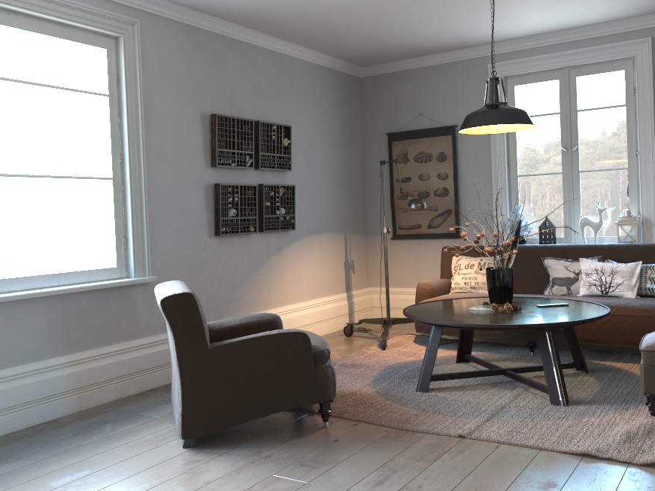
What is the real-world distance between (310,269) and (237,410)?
119 inches

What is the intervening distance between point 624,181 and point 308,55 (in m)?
3.11

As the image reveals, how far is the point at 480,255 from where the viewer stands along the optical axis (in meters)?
6.00

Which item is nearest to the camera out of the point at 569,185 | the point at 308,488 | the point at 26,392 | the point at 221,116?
the point at 308,488

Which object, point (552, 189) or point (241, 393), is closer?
point (241, 393)

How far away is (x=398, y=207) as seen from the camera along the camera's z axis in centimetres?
705

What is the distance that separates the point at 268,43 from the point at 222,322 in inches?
112

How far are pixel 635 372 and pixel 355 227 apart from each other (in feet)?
10.8

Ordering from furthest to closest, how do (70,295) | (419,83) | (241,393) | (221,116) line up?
1. (419,83)
2. (221,116)
3. (70,295)
4. (241,393)

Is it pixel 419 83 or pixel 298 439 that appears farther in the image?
pixel 419 83

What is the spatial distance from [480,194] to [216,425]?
4074mm

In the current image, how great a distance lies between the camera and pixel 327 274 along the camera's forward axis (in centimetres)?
662

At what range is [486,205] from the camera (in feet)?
21.6

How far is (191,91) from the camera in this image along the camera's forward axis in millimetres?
5051

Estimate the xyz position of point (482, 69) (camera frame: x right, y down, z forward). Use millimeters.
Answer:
(1519, -1727, 6512)

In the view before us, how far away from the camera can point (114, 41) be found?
4516 millimetres

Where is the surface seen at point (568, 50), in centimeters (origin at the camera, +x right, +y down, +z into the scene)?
(219, -177, 603)

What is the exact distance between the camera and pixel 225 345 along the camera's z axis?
340 centimetres

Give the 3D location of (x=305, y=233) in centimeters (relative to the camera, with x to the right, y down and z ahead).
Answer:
(-21, -12, 632)

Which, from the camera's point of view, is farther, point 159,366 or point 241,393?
point 159,366

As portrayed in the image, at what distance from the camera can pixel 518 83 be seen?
6372 millimetres

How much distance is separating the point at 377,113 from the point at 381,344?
2696mm

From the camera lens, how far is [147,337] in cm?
466
